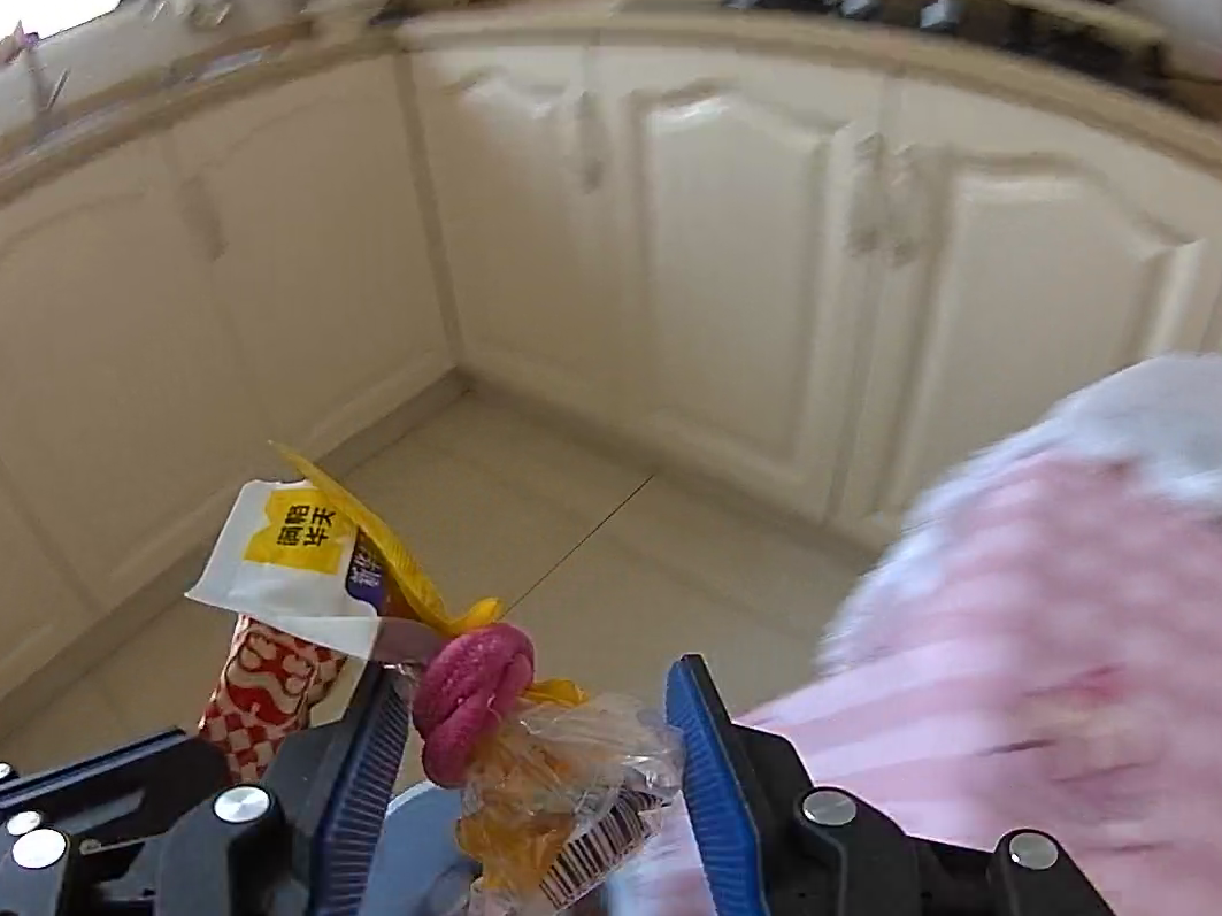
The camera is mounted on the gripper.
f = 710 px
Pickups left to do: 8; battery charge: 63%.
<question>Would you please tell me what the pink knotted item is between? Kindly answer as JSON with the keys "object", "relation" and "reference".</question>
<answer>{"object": "pink knotted item", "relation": "between", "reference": "gripper jaws"}</answer>
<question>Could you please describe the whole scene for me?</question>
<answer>The view looks down at a pale tiled floor in what appears to be a kitchen, with cream cabinets under a counter. In the foreground, gripper jaws with blue pads are around colourful packaging and a pink knotted item, and some pink and white patterned fabric is blurred on the right.</answer>
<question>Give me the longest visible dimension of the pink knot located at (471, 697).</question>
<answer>0.024 m</answer>
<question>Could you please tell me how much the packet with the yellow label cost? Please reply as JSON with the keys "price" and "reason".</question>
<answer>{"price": null, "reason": "I can't tell what it cost from the photo."}</answer>
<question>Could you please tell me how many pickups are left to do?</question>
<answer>8 pickups</answer>
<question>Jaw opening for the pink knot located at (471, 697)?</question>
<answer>0.014 m</answer>
